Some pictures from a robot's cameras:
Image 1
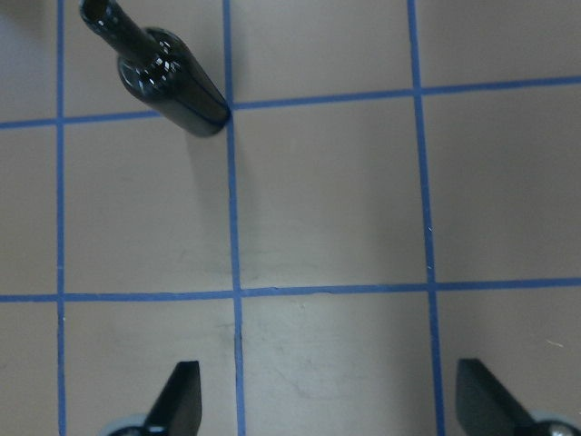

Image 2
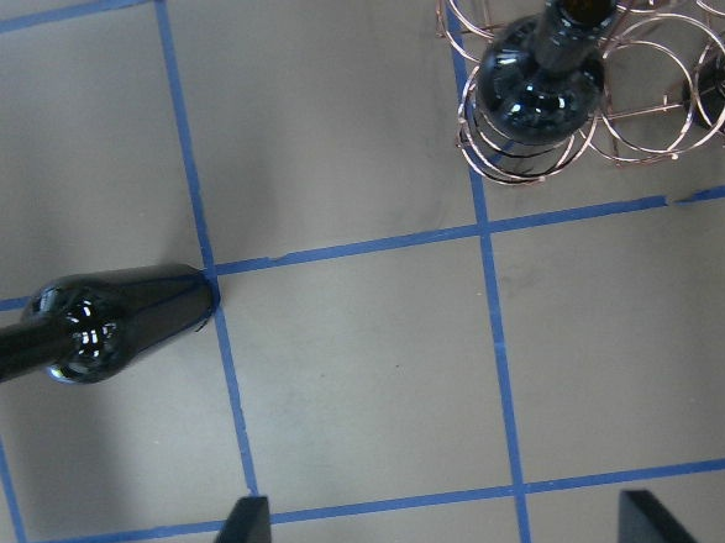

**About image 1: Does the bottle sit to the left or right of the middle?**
left

